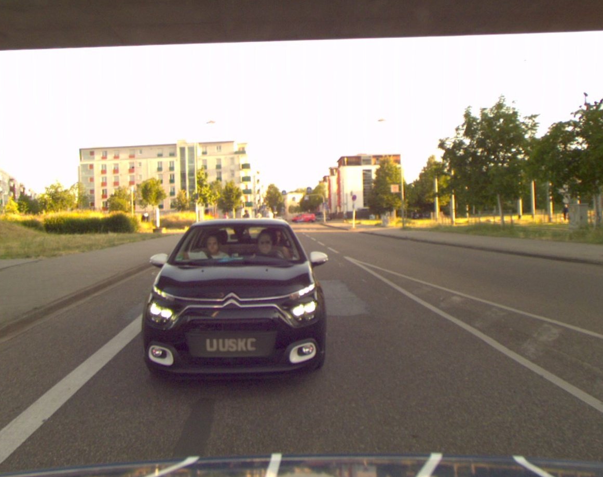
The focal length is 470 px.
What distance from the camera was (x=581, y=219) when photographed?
25755 mm

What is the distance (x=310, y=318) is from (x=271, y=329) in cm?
46

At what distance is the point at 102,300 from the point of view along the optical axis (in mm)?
8861

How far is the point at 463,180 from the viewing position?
29.0 meters

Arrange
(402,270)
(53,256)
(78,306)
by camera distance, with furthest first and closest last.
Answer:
(53,256) > (402,270) > (78,306)

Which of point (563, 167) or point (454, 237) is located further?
point (454, 237)

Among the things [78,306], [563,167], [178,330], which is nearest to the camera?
[178,330]

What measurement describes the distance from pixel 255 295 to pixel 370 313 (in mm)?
4033

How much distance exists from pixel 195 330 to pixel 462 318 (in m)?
4.85

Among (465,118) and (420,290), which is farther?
(465,118)

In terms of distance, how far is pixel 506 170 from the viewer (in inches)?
1014

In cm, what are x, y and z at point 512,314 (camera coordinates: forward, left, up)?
(763, -328, -116)

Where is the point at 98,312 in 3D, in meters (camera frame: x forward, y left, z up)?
(7.91, 3.46, -1.24)

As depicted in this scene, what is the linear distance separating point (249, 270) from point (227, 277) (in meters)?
1.15

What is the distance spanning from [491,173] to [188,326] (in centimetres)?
2432

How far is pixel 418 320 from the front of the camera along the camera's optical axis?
7219 millimetres

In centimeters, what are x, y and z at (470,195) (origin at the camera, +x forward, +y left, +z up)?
(2842, -995, 261)

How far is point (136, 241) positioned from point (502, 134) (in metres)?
20.3

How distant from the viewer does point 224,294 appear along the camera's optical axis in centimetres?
420

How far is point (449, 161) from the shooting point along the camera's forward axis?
29265mm

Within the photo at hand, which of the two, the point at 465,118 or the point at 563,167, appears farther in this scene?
the point at 465,118

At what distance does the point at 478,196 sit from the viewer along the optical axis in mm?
28907

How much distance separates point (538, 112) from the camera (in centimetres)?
2756
